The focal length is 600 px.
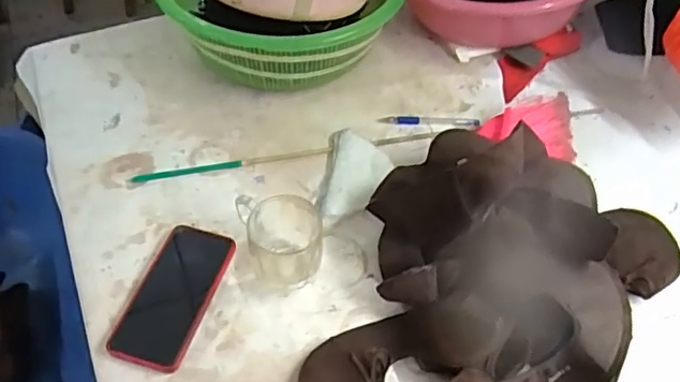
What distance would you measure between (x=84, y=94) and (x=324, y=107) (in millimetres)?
327

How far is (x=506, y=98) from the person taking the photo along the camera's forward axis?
83.6cm

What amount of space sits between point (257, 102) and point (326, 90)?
97 mm

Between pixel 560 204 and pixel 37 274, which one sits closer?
pixel 560 204

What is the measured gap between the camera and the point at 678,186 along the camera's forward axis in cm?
75.1

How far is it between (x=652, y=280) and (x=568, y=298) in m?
0.11

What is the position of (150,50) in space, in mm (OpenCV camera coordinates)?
(-273, -202, 863)

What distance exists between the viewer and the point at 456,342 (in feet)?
1.80

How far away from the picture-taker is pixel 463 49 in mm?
884

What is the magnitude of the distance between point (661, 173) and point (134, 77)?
0.71 metres

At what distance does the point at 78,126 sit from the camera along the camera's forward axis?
0.79 m

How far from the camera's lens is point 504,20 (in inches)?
31.57

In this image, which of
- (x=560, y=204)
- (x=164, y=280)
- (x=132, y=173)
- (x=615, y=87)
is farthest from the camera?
(x=615, y=87)

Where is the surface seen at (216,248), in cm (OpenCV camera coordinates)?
(-13.7, 6.4, 66.2)

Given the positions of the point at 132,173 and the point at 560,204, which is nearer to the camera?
the point at 560,204

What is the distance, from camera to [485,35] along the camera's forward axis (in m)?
0.85

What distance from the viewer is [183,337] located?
59.8 centimetres

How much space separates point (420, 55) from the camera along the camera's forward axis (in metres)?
0.90

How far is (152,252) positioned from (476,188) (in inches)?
14.07

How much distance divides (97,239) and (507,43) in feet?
2.02

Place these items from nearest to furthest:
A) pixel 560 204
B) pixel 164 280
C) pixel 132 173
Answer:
pixel 560 204 → pixel 164 280 → pixel 132 173

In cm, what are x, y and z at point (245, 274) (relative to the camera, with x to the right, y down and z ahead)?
(-10.3, 9.0, 65.0)

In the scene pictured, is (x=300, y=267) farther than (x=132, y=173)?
No
